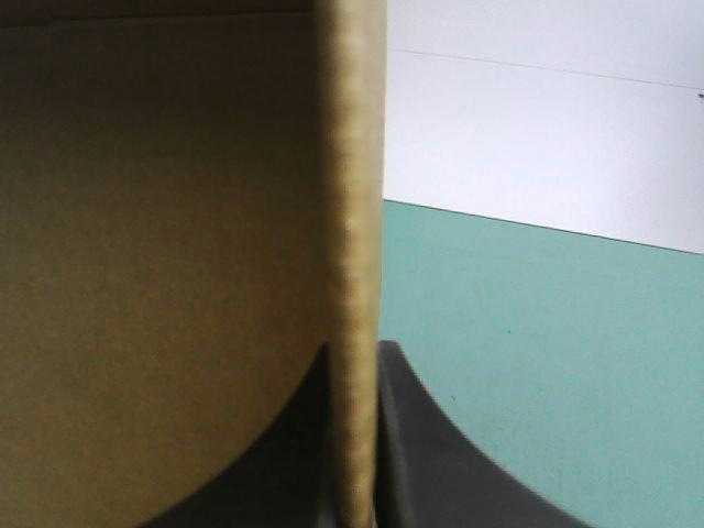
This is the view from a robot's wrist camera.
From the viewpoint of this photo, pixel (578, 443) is 44.1 centimetres away.
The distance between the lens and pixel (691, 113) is 71.7 centimetres.
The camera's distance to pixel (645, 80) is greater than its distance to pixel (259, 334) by 54.7 centimetres.
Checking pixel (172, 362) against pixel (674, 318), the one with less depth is pixel (172, 362).
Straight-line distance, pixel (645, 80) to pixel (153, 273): 73.7 centimetres.
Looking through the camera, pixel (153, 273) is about 17.2 centimetres away.
